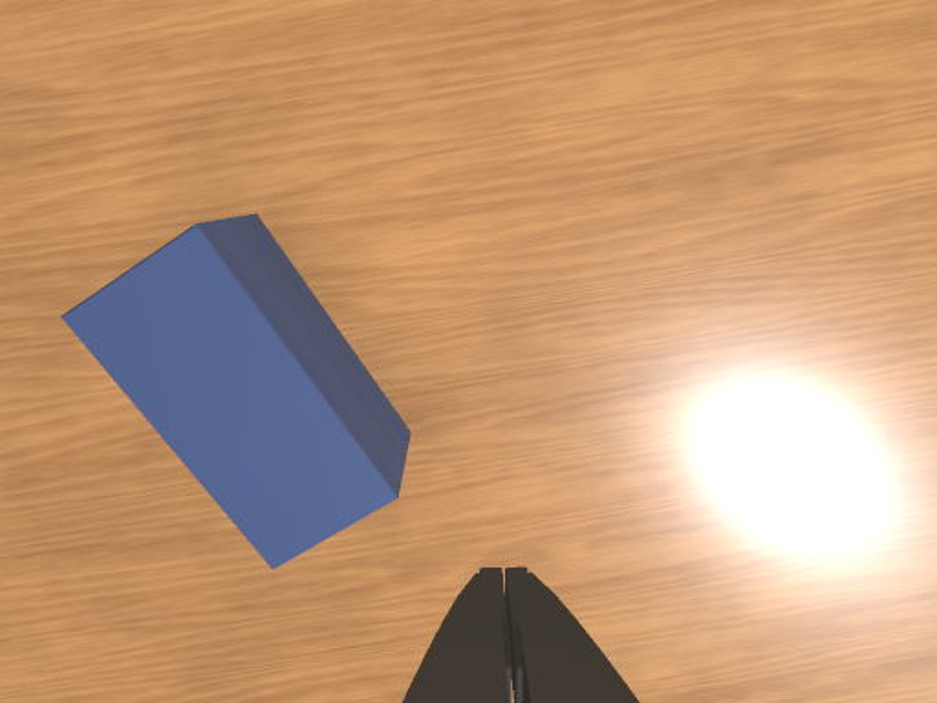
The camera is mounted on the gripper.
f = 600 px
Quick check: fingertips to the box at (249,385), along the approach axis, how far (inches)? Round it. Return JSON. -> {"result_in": 2}
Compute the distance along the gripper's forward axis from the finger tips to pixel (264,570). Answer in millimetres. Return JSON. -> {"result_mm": 106}
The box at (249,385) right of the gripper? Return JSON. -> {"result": false}
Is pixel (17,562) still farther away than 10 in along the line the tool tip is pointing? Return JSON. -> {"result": false}
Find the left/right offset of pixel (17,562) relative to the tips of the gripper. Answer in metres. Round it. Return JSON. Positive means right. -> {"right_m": -0.23}
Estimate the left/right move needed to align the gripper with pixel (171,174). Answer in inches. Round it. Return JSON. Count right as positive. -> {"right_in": -5}
